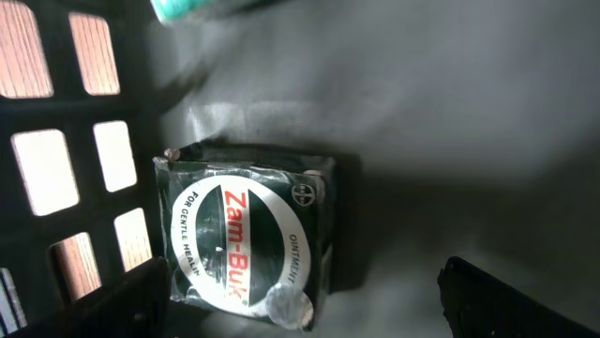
With respect to the gripper, is the green packet at (248, 197) located on the left or on the right? Left.
How far is the green packet at (248, 197) from me, looking through this camera? No need to be exact. 0.10m.
